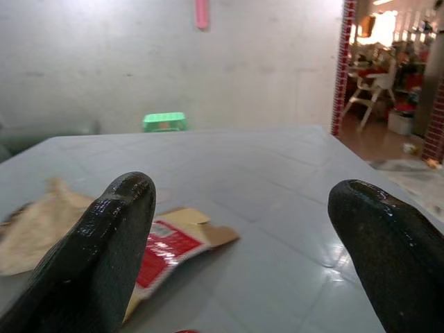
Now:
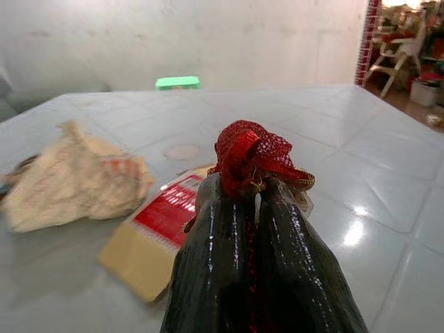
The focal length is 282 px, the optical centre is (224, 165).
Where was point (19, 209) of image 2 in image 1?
[7, 255]
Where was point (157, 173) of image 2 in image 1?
hidden
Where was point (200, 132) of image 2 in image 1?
[174, 175]
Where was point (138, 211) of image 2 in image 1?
hidden
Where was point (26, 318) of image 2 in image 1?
out of view
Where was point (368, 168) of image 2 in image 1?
[313, 208]
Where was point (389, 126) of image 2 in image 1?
[340, 167]
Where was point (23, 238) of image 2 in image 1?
[8, 280]
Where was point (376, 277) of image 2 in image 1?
[297, 306]
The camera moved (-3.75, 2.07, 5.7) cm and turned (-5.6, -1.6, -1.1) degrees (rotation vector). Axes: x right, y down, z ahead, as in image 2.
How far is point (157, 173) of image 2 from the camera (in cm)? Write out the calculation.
Match in image 1: hidden, so can't triangulate
Estimated depth ~ 33.8 cm
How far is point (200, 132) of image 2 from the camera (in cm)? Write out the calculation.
Match in image 1: (174, 175)
Lens distortion: small
With the camera's turn undone = (174, 175) rotated by (5.6, 1.6, 1.1) degrees = (182, 147)
Shift in x = 182 - 200 = -18 px
Pixels from centre = 182 - 224 = -42 px
Depth = (focal length * move right - pixels from centre * move ahead) / shift = (282 * (-3.75) - (-42) * 5.7) / (-18) = (-1057.5 - (-239.4)) / (-18) = -818.1 / (-18) = 45.5 cm
